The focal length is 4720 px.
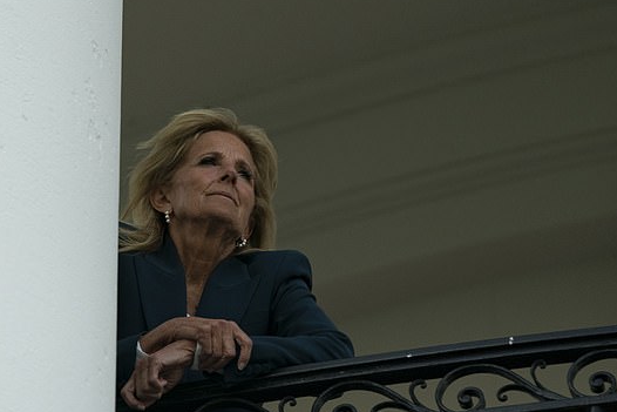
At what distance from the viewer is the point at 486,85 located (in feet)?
59.2

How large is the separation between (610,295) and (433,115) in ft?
3.18

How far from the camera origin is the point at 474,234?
18.1 meters

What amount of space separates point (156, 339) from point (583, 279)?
8.83 metres

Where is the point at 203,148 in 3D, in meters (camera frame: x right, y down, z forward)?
(-0.24, -0.13, 10.57)

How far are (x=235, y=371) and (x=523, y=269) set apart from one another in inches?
351

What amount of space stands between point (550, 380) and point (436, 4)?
1489 mm

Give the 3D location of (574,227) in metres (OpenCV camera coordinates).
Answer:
(1.01, 0.08, 17.96)

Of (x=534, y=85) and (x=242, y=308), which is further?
(x=534, y=85)

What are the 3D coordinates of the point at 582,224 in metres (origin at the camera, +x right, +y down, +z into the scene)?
(1.04, 0.07, 17.96)

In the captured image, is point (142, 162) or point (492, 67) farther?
point (492, 67)

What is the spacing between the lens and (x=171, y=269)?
10.2 metres

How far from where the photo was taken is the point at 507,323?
59.0 ft

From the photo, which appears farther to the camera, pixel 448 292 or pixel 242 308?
pixel 448 292

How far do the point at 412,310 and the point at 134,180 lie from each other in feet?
25.3

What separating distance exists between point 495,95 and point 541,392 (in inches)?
353

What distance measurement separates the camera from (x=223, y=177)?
1041cm

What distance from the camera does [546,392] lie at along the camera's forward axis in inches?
361

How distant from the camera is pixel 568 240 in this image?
59.4 ft

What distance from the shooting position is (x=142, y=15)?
17.8 meters

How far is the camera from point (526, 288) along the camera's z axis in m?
18.2
